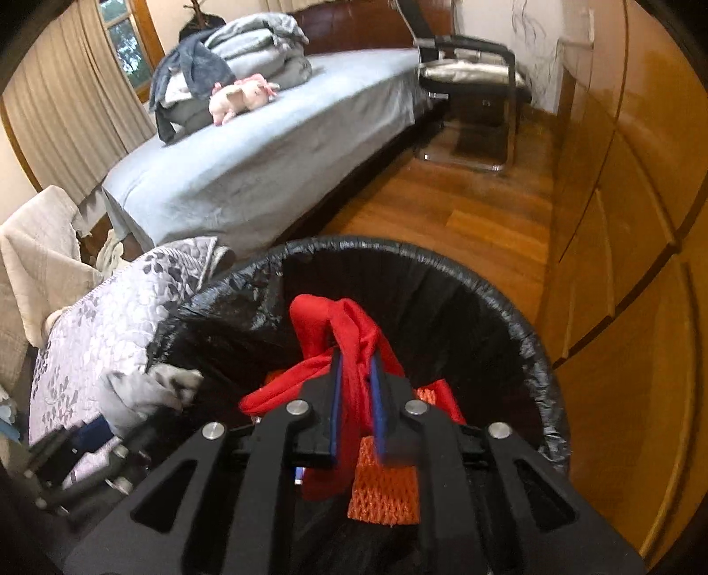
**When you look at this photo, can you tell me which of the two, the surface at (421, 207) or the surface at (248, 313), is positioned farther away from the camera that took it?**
The surface at (421, 207).

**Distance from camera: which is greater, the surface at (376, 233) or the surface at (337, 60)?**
The surface at (337, 60).

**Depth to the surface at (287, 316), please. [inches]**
9.8 in.

